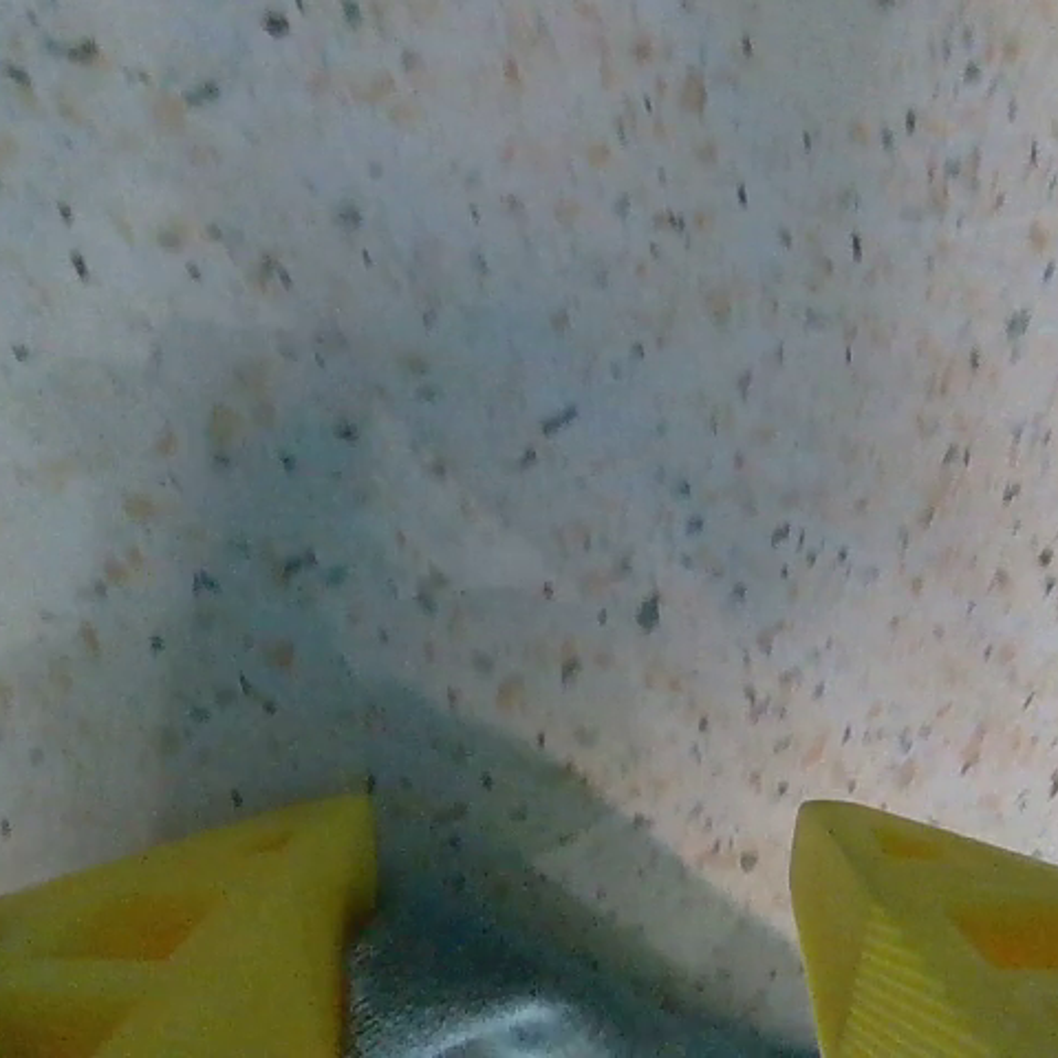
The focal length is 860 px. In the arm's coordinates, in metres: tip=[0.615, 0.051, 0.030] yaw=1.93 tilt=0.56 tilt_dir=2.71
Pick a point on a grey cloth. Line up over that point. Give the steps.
Grey cloth: pixel (446, 981)
Going straight down, the gripper lands at: (543, 803)
Error right in the image ~ -0.012 m
Error up in the image ~ -0.021 m
Image right, in the arm's axes = (cos(yaw), sin(yaw)) = (cos(1.93), sin(1.93)) = (-0.352, 0.936)
Image up, in the arm's axes = (-sin(yaw), cos(yaw)) = (-0.936, -0.352)
Move = error right * image right + error up * image up = -0.012 * (-0.352, 0.936) + (-0.021) * (-0.936, -0.352) = (0.024, -0.004) m
Target = tip + move = (0.615, 0.051) + (0.024, -0.004) = (0.639, 0.047) m
Distance to move = sqrt(0.024**2 + (-0.004)**2) = 0.024 m
Lined up before the move (within 0.02 m)? 0.024 >= 0.02, so no
